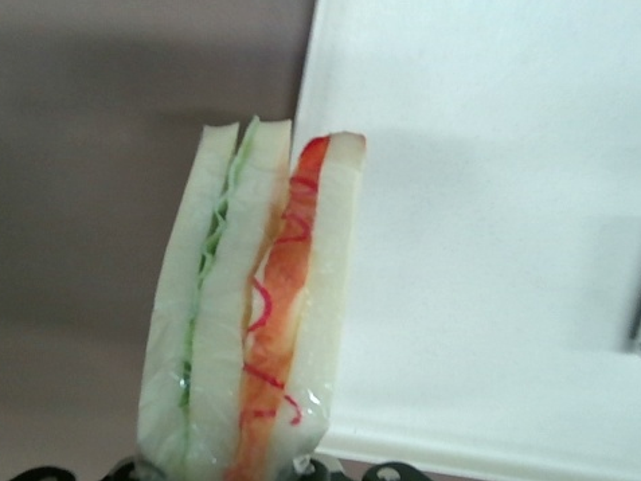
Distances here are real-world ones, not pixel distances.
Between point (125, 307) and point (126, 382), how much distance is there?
0.048 metres

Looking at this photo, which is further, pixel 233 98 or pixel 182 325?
pixel 233 98

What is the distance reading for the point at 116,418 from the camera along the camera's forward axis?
299 millimetres

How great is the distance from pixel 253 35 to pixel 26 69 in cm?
10.3

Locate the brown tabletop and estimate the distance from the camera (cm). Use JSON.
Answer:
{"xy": [59, 168], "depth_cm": 24.3}

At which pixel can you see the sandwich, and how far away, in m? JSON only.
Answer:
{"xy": [254, 344], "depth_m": 0.107}

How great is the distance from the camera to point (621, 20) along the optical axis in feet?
0.723

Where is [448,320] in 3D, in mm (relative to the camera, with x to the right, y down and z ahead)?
(66, 42, 275)

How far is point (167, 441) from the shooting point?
0.102 m

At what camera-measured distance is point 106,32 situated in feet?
0.721

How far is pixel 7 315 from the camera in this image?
0.273 metres

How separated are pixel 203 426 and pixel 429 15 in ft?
0.619

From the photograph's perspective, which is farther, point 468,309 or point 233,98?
point 468,309

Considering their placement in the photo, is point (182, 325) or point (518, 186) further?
point (518, 186)

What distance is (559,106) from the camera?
9.20 inches

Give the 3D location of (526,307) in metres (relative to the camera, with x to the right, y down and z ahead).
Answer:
(0.106, 0.034, 0.272)

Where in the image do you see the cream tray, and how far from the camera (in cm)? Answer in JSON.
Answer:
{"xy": [505, 196], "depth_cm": 24.9}

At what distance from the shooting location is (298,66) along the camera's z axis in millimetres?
226

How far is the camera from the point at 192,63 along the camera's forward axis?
0.225 meters

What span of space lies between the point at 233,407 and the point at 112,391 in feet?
0.722
